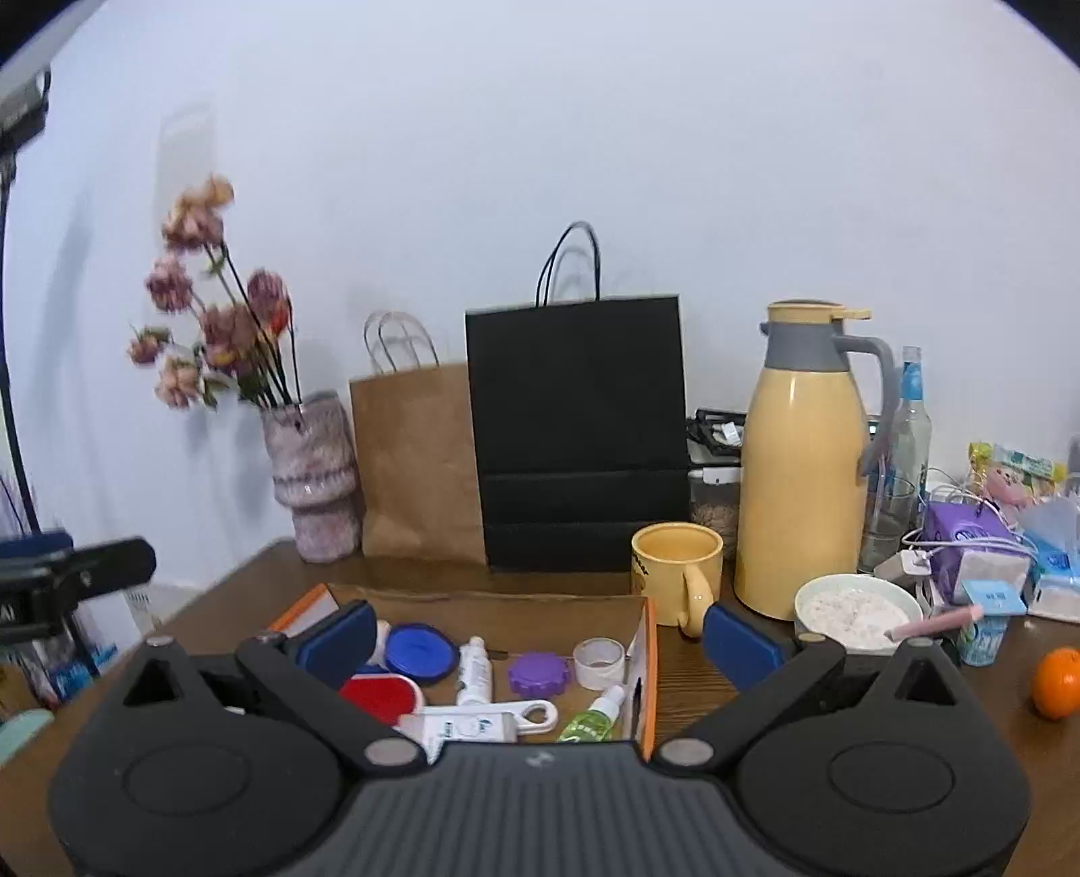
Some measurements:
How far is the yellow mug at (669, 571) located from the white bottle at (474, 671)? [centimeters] 20.2 centimeters
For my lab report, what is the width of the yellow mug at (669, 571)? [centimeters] 8.8 centimeters
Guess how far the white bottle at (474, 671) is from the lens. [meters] 0.399 meters
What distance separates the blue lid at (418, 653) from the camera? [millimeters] 432 millimeters
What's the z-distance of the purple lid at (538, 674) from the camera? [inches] 16.1 inches
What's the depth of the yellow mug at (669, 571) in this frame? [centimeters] 46.2 centimeters
